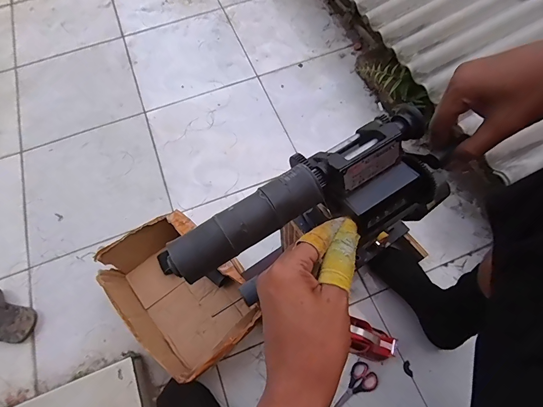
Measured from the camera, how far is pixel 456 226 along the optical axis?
0.879 meters

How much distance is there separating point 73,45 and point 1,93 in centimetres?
29.6

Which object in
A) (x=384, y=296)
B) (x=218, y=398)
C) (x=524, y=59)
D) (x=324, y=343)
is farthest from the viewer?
(x=384, y=296)

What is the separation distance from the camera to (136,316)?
0.724 m

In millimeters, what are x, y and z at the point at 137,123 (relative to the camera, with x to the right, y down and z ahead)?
(-429, -257, 1026)

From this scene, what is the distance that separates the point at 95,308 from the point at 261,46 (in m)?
0.979

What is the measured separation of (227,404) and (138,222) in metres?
0.510

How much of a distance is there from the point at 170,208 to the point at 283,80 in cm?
56.5

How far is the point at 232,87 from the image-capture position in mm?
1067

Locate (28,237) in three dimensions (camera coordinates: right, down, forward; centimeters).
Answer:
(-66.8, 9.3, 88.2)

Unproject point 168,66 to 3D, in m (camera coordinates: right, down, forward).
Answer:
(-0.360, -0.479, 1.122)

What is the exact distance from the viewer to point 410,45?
2.891ft

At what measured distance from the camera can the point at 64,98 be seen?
1067mm

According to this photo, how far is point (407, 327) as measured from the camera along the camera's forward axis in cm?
76.5

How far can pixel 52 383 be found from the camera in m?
0.734

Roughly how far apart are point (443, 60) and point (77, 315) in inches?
45.52

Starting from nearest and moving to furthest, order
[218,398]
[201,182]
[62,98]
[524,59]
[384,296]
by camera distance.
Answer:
1. [524,59]
2. [218,398]
3. [384,296]
4. [201,182]
5. [62,98]

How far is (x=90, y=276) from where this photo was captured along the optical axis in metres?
0.840

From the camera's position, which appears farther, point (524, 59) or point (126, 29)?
point (126, 29)

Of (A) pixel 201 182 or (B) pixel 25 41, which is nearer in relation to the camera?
(A) pixel 201 182

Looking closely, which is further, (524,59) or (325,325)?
(524,59)

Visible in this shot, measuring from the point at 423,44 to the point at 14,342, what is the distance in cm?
128.9

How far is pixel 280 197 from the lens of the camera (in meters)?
0.289
